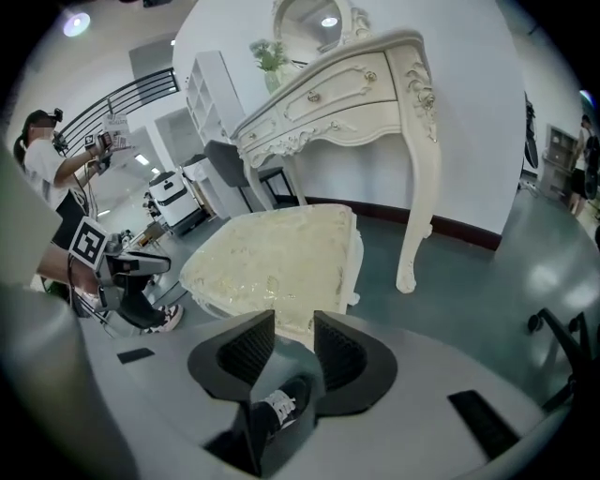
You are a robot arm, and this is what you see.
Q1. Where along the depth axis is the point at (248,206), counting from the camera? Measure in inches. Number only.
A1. 53.1

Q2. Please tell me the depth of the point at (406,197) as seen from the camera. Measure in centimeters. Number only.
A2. 68.3

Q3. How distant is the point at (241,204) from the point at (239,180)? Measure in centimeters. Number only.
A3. 33.3

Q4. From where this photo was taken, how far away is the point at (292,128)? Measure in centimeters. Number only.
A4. 43.1

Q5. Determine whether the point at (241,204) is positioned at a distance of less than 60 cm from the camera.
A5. No.

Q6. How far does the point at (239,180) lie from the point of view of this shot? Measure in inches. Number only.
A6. 40.1

